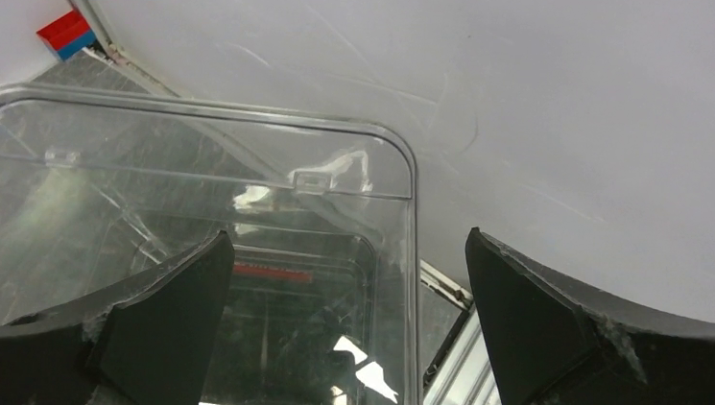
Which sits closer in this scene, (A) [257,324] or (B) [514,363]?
(B) [514,363]

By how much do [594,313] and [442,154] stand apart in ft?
1.02

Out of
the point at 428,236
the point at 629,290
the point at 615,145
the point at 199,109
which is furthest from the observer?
the point at 428,236

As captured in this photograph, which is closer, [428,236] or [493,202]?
[493,202]

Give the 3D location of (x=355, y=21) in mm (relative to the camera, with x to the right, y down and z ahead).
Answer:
(-1, -142, 322)

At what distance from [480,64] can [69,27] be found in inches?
25.73

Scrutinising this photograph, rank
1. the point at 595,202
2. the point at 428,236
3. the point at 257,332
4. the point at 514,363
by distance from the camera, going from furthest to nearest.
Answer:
the point at 257,332 > the point at 428,236 > the point at 595,202 > the point at 514,363

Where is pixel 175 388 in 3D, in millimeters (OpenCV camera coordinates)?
(-45, 45, 101)

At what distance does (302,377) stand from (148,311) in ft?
1.96

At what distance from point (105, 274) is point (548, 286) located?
0.54 meters

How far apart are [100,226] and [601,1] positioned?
569 mm

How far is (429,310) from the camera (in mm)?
517

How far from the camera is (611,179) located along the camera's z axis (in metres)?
0.29

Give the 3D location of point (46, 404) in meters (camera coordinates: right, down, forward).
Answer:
(-0.046, 0.030, 0.061)

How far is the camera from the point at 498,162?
0.34 meters

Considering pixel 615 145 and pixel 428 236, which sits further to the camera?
pixel 428 236

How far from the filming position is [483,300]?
132mm

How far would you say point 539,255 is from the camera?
405 mm

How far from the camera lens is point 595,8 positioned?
211mm

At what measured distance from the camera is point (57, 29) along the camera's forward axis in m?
0.62

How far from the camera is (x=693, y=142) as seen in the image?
0.23 meters

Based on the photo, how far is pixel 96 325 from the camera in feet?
0.23

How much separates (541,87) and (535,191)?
0.10m
